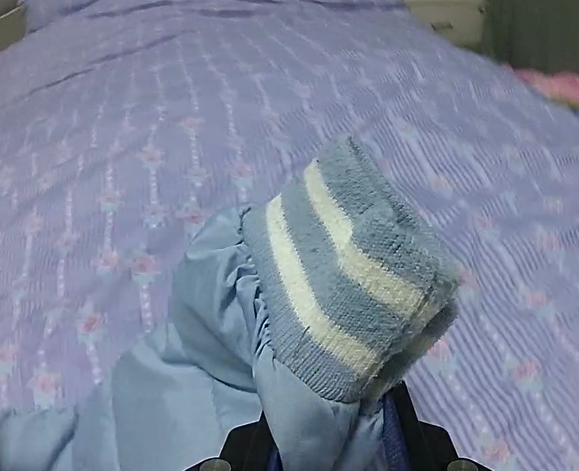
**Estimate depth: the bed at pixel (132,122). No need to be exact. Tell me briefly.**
About 56 centimeters from the camera.

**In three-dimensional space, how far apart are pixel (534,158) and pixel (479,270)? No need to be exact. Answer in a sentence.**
It comes to 21 centimeters.

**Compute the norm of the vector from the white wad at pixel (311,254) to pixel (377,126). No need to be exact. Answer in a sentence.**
I'd need a view that shows the white wad, and this one doesn't.

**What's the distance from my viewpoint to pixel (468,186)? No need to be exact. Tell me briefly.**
Somewhere near 40 centimeters.

